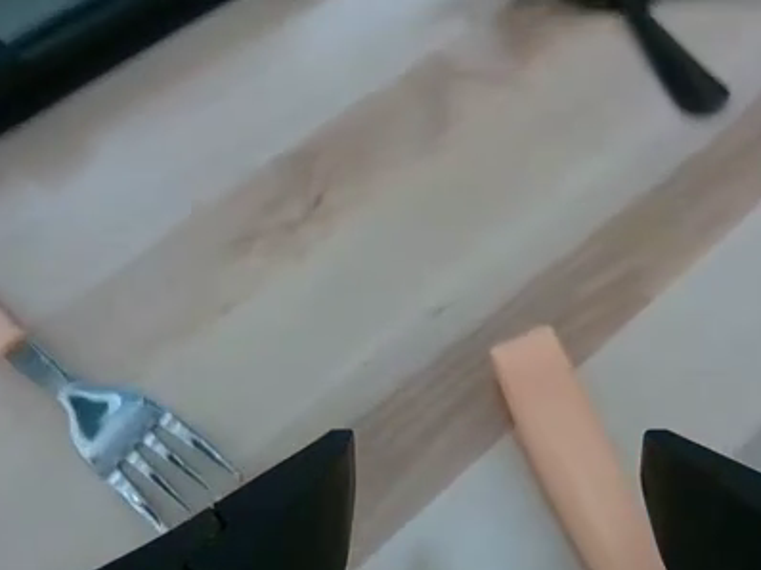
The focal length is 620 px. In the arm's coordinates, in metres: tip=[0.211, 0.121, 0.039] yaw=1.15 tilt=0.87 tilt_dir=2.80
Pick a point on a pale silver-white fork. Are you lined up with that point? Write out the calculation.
Pale silver-white fork: at (123, 429)
Spot straight below the gripper: (503, 527)
Gap right in the image: about -0.105 m
Gap up in the image: about 0.030 m
Image right, in the arm's axes = (cos(yaw), sin(yaw)) = (cos(1.15), sin(1.15)) = (0.408, 0.913)
Image up, in the arm's axes = (-sin(yaw), cos(yaw)) = (-0.913, 0.408)
Move = gap right * image right + gap up * image up = -0.105 * (0.408, 0.913) + 0.030 * (-0.913, 0.408) = (-0.070, -0.084) m
New position = tip + move = (0.211, 0.121) + (-0.070, -0.084) = (0.141, 0.037) m
Distance to move = sqrt((-0.070)^2 + (-0.084)^2) = 0.109 m
Lined up (within 0.02 m)? 0.109 >= 0.02, so no
